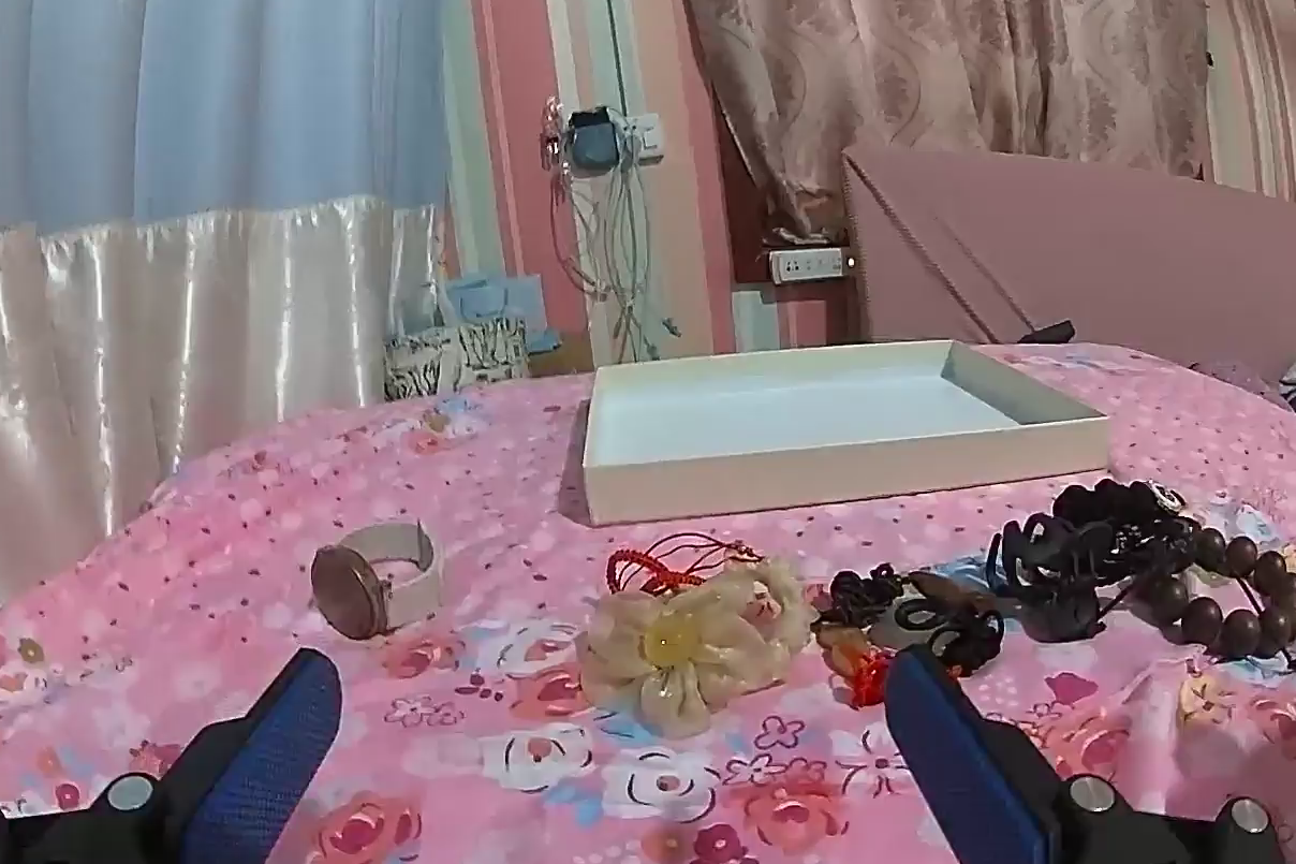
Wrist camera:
Determine the length of the cream fabric flower at (719, 640). Use inches.
=> Maybe 3.3 in.
the shallow white box vs the cream fabric flower at (719, 640), which is further away
=> The shallow white box sits farther back.
